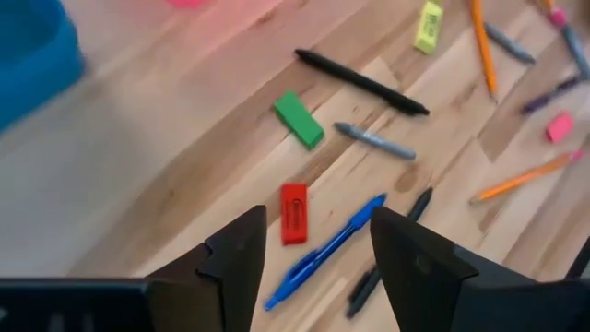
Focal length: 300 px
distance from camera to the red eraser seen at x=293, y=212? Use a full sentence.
The red eraser seen at x=293, y=212 lies at roughly 247 millimeters from the camera.
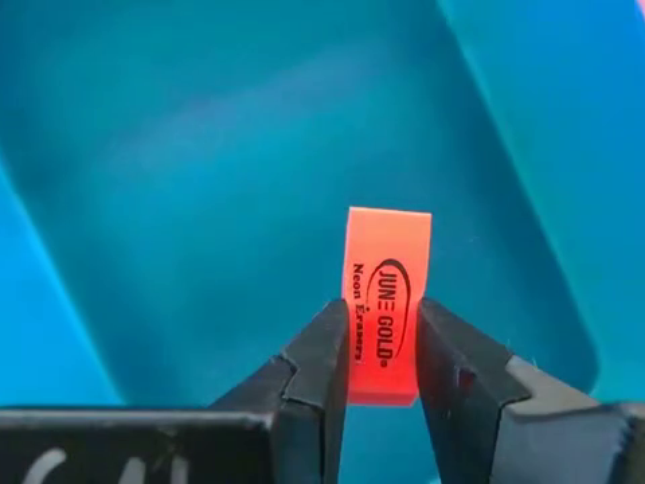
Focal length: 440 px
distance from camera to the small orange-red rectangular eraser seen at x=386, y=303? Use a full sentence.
The small orange-red rectangular eraser seen at x=386, y=303 lies at roughly 100 millimeters from the camera.
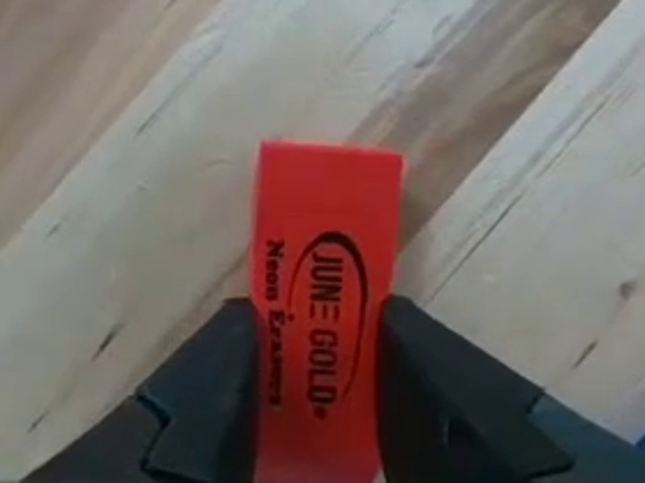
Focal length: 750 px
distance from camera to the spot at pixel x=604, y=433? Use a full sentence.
The spot at pixel x=604, y=433 lies at roughly 71 millimeters from the camera.
